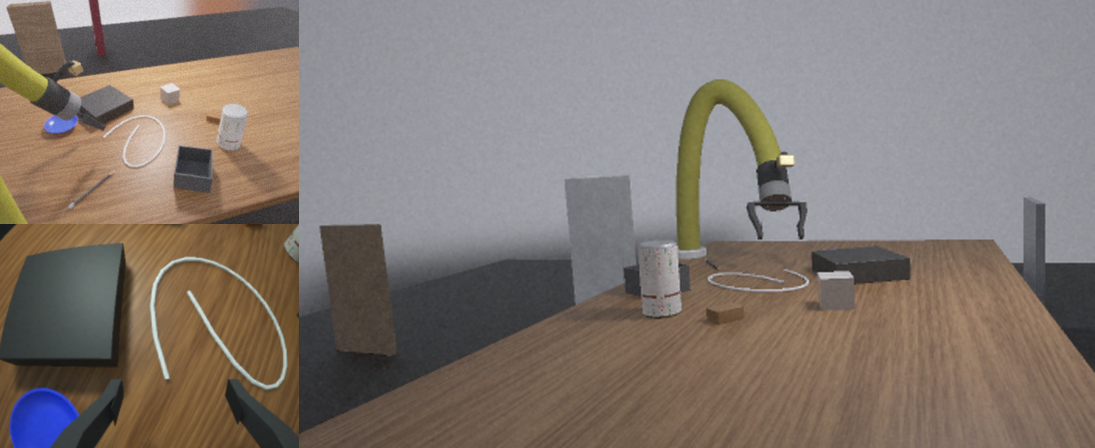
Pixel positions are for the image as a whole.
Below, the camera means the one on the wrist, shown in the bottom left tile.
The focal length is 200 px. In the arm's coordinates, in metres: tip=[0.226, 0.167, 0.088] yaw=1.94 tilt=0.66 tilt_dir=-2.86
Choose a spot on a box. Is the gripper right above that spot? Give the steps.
Box: pixel (67, 309)
Spot straight below the gripper: (167, 393)
Gap right in the image ≈ -0.113 m
Gap up in the image ≈ 0.085 m
Image right, in the arm's axes = (cos(yaw), sin(yaw)) = (cos(1.94), sin(1.94)) = (-0.361, 0.933)
Image up, in the arm's axes = (-sin(yaw), cos(yaw)) = (-0.933, -0.361)
Move = gap right × image right + gap up × image up = -0.113 × (-0.361, 0.933) + 0.085 × (-0.933, -0.361) = (-0.039, -0.136) m
Goal = tip + move = (0.226, 0.167) + (-0.039, -0.136) = (0.187, 0.031) m
Length of the move = √((-0.039)² + (-0.136)²) = 0.141 m
Lined up (within 0.02 m)? 0.141 ≥ 0.02, so no
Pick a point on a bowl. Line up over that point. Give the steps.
Bowl: pixel (38, 424)
Spot straight below the gripper: (167, 393)
Gap right in the image ≈ -0.158 m
Gap up in the image ≈ -0.047 m
Image right, in the arm's axes = (cos(yaw), sin(yaw)) = (cos(1.94), sin(1.94)) = (-0.361, 0.933)
Image up, in the arm's axes = (-sin(yaw), cos(yaw)) = (-0.933, -0.361)
Move = gap right × image right + gap up × image up = -0.158 × (-0.361, 0.933) + (-0.047) × (-0.933, -0.361) = (0.101, -0.130) m
Goal = tip + move = (0.226, 0.167) + (0.101, -0.130) = (0.327, 0.037) m
Length of the move = √(0.101² + (-0.130)²) = 0.165 m
Lined up before moving (within 0.02 m)? 0.165 ≥ 0.02, so no
